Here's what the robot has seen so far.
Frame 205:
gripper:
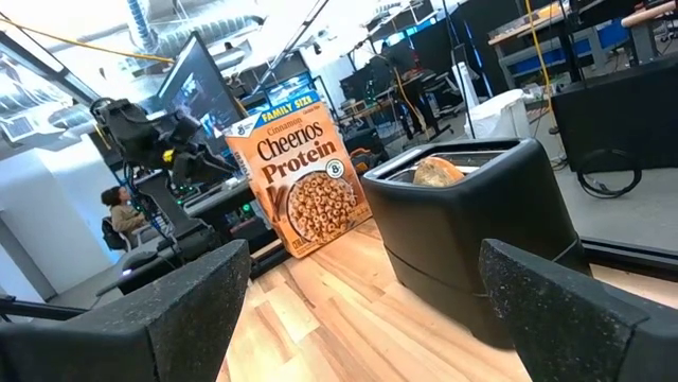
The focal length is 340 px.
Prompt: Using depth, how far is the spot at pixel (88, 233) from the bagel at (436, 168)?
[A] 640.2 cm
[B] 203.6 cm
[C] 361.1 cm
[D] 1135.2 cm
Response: A

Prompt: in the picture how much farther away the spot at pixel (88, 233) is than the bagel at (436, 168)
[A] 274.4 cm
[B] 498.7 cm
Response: B

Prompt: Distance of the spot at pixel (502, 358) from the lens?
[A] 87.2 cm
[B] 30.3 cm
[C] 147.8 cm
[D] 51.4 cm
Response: B

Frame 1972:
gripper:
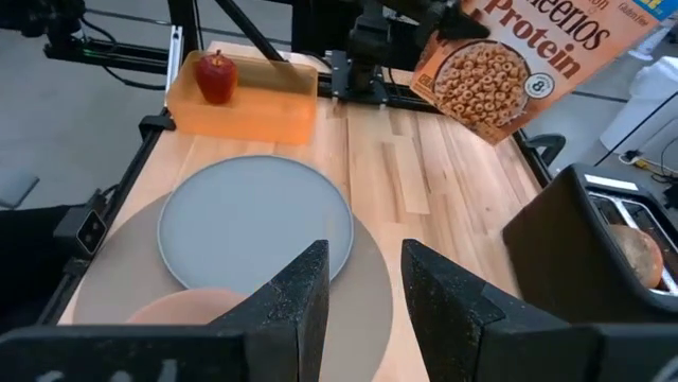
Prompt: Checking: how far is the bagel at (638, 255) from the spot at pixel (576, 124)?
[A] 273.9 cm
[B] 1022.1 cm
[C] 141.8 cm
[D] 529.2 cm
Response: A

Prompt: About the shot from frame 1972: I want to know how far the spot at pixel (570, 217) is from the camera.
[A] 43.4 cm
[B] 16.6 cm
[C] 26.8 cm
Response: A

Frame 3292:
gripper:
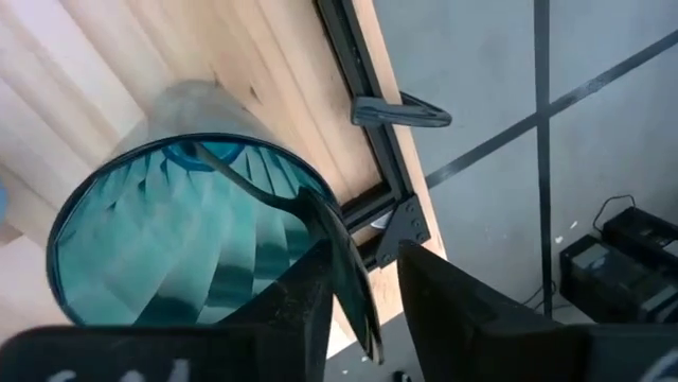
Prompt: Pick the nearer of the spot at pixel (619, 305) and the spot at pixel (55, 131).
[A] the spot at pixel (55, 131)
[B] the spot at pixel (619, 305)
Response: A

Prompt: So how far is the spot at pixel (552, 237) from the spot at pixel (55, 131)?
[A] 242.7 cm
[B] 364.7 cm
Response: A

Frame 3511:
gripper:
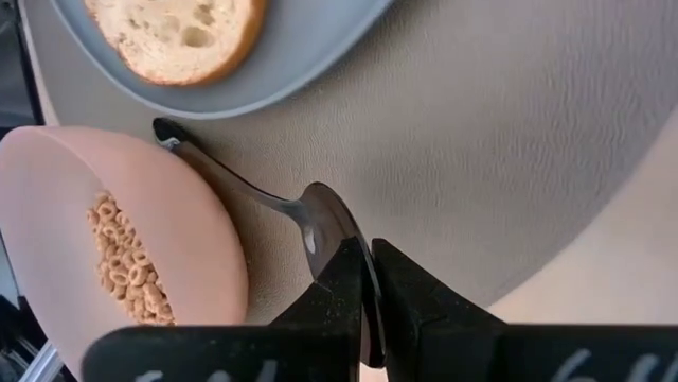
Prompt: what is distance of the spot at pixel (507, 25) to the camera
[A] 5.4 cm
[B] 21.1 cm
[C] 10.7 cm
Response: C

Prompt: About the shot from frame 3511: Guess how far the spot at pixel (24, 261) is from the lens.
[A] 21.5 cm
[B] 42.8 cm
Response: A

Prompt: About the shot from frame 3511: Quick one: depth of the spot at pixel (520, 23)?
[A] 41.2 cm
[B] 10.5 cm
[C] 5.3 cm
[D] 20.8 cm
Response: B

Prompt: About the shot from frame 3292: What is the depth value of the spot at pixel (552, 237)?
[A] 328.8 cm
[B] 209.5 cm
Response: B

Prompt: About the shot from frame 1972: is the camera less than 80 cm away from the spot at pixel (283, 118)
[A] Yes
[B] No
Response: A

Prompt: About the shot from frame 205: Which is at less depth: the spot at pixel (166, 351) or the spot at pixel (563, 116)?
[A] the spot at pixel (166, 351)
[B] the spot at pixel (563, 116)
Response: A

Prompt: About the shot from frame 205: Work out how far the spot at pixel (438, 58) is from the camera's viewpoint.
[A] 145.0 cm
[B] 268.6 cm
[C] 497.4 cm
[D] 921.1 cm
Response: C

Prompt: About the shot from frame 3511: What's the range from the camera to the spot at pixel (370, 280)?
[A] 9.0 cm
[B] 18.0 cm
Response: A

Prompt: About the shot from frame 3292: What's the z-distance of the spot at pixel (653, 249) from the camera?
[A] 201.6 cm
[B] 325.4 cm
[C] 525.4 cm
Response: A

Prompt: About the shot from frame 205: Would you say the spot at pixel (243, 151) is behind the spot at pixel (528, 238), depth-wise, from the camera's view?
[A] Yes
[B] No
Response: A

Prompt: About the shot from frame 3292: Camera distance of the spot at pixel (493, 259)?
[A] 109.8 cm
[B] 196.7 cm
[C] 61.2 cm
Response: B

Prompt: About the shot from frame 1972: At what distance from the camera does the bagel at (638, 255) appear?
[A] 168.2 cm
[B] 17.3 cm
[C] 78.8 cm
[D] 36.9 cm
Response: D

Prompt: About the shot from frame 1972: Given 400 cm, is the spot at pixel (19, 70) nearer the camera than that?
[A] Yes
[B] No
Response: A

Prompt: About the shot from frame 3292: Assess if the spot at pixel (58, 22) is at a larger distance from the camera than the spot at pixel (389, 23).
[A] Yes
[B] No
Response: B

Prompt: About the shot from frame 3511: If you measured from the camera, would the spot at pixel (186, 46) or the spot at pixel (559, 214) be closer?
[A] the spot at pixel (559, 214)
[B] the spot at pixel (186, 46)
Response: A

